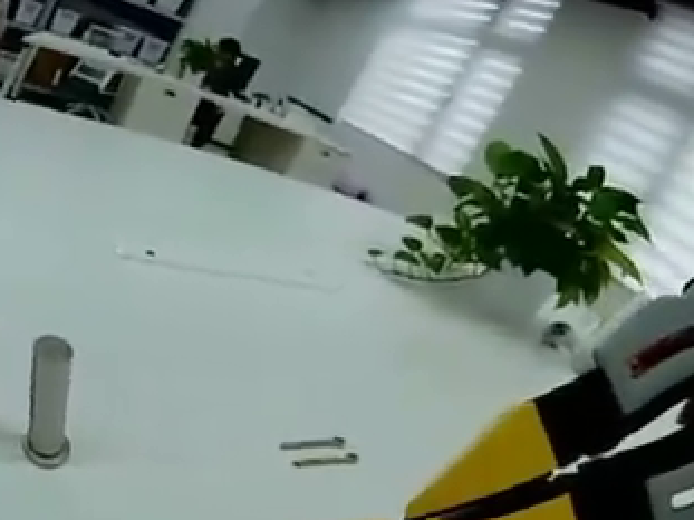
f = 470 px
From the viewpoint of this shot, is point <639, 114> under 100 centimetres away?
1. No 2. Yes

1

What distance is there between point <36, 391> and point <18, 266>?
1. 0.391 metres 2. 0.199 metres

2

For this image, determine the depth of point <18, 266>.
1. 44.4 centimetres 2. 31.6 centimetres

2

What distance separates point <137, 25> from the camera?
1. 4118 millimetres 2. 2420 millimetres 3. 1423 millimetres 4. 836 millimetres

1

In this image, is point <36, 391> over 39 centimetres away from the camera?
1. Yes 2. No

2

